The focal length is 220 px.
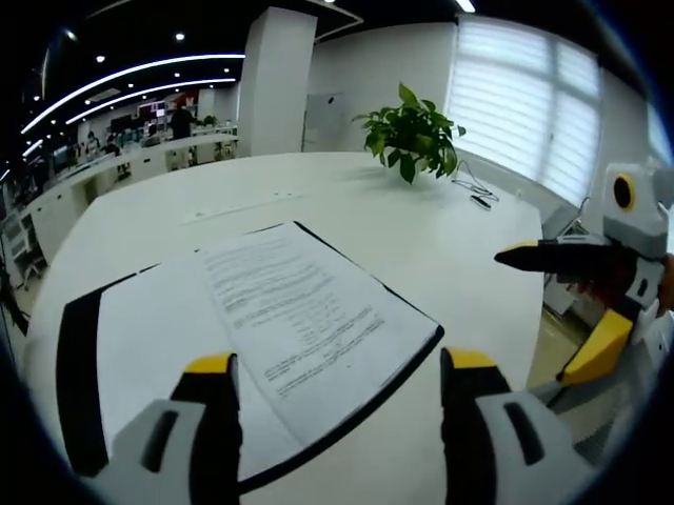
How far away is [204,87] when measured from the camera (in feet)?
13.936

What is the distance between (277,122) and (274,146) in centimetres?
32.6

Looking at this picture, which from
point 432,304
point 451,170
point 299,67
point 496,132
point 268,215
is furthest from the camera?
point 299,67

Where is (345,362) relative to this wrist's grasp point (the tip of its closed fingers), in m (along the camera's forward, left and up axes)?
(0.065, -0.003, -0.040)

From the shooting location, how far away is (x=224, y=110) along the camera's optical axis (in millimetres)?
5130

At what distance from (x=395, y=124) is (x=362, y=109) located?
244.0cm

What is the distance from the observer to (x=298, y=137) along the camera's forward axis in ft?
8.884

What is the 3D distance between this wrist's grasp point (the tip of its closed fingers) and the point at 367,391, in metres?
0.073

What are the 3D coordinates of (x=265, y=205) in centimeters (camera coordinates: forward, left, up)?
(46.4, 16.1, 10.2)

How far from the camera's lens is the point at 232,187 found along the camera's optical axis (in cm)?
55.1

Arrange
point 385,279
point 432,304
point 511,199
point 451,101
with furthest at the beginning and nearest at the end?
point 451,101 → point 511,199 → point 385,279 → point 432,304

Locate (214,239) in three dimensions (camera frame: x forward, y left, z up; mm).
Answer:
(335, 212, 21)

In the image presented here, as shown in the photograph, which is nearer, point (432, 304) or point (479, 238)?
point (432, 304)

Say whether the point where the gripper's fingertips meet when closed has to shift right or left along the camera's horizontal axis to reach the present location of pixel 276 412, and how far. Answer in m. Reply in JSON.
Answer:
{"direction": "left", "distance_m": 0.052}

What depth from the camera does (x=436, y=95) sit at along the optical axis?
182.2cm

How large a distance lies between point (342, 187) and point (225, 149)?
15.437ft

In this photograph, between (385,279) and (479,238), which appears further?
(479,238)

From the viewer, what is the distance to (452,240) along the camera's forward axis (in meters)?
0.433

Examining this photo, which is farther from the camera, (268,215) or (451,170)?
(451,170)

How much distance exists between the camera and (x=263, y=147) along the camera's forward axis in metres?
2.433

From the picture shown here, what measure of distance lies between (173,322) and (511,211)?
1186 millimetres

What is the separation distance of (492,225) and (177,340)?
0.771 m

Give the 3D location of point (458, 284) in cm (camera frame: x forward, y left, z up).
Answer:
(30.9, -18.8, -5.1)

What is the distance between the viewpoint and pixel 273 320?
0.210 meters

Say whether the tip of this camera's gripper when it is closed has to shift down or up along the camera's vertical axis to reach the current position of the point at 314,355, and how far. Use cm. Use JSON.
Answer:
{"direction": "down", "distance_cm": 3.5}

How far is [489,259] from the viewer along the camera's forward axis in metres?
0.387

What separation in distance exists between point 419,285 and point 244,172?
0.688 metres
